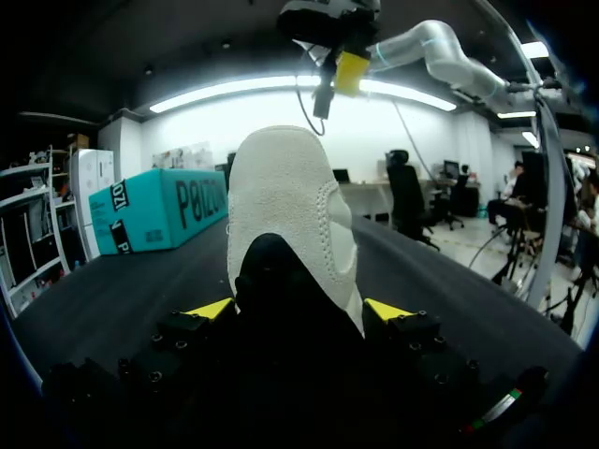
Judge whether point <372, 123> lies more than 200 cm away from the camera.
Yes.

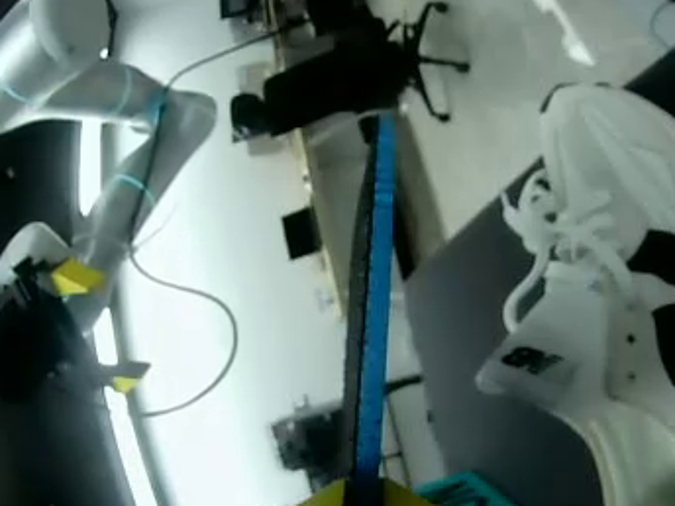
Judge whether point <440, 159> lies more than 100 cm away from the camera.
Yes.

